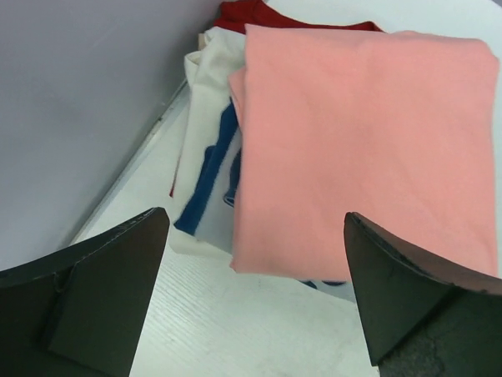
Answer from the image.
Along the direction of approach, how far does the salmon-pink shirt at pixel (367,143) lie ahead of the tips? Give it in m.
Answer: 0.112 m
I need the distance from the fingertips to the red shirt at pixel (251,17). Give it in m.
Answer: 0.315 m
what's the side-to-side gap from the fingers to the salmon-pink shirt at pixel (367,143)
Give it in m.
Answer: 0.086 m to the right
